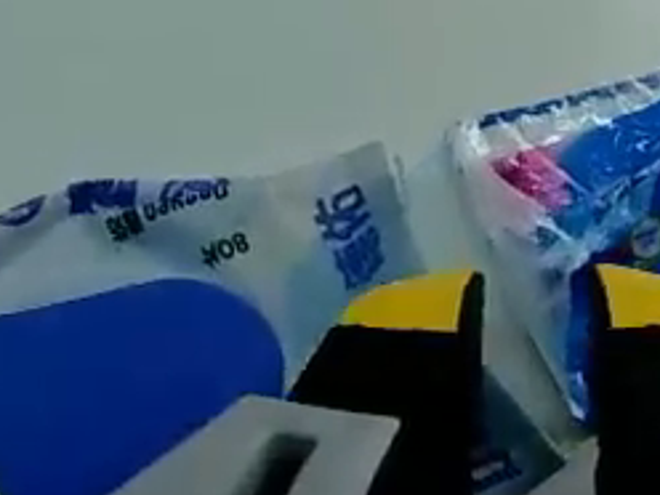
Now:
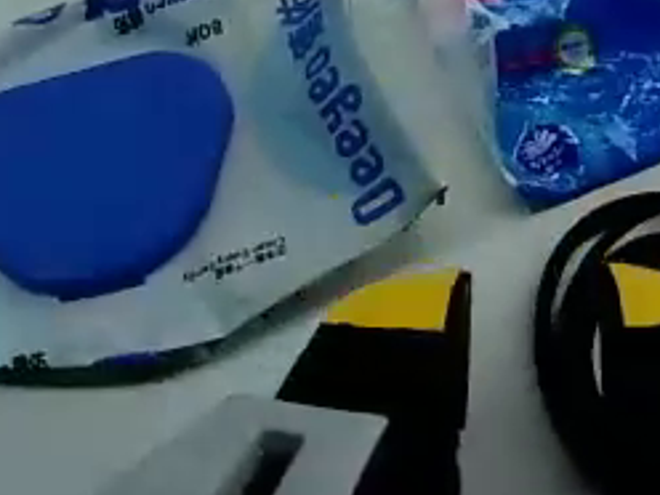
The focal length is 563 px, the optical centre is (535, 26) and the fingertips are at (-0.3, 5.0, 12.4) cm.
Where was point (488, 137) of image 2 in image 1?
[554, 363]
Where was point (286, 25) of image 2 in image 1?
[329, 240]
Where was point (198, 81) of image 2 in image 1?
[229, 316]
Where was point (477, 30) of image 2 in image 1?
[543, 245]
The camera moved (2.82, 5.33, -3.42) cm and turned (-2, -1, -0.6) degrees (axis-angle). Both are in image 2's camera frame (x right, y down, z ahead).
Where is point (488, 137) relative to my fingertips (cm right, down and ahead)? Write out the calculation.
Match in image 1: (554, 363)
Lens distortion: too large to triangulate
Estimated depth ≈ 17.3 cm
Right of the camera = (x - centre x) × depth / focal length = (488 - 535) × 17.3 / 563 = -1.4 cm
Down from the camera = (y - centre y) × depth / focal length = (137 - 26) × 17.3 / 563 = 3.4 cm
Offset = (right, down, depth) - fingertips = (-1.4, 3.4, 17.3) - (-0.3, 5.0, 12.4) = (-1.1, -1.6, 4.9) cm
Between the fingers? no
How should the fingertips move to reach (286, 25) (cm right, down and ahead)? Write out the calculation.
Match in image 1: (329, 240)
Lens distortion: too large to triangulate
Estimated depth ≈ 17.5 cm
Right of the camera ≈ -8.3 cm
Down from the camera ≈ 0.0 cm
Offset = (right, down, depth) - fingertips = (-8.3, 0.0, 17.5) - (-0.3, 5.0, 12.4) = (-8.0, -5.0, 5.1) cm
Between the fingers? no
